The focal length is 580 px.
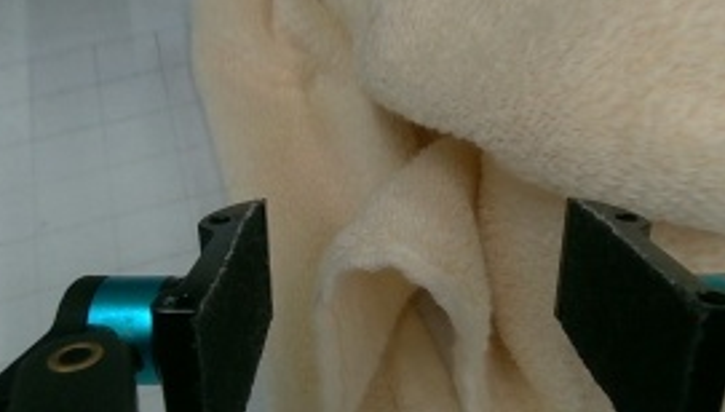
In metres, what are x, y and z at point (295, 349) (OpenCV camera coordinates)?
(-0.018, 0.039, 0.157)

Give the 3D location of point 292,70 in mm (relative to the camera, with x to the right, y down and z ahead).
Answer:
(-24, -46, 201)

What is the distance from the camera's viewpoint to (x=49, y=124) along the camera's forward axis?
0.20 meters

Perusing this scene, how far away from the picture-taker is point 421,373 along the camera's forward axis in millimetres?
152

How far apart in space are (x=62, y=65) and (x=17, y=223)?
2.65 inches

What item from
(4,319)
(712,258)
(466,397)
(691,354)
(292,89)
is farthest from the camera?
(292,89)

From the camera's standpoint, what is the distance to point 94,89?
0.21 m

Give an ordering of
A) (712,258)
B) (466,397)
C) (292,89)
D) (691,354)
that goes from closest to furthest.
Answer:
(691,354) < (712,258) < (466,397) < (292,89)

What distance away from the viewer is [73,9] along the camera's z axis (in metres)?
0.23

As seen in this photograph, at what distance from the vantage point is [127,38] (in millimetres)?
222

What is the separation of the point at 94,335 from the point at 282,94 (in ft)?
0.46

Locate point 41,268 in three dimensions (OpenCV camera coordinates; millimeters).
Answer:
(-96, 19, 171)

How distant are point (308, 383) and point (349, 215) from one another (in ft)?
0.17

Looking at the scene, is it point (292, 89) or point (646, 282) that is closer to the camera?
point (646, 282)

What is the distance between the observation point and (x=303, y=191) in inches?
7.09

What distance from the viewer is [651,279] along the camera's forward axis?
0.256 feet

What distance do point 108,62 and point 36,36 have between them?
0.113 ft

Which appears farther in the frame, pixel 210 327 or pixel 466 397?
pixel 466 397

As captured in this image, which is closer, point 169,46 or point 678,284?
point 678,284

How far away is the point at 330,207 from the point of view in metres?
0.18

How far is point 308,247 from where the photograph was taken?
0.560 feet

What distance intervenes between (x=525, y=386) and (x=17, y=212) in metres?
0.16

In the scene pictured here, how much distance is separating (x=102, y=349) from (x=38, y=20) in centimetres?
20.9
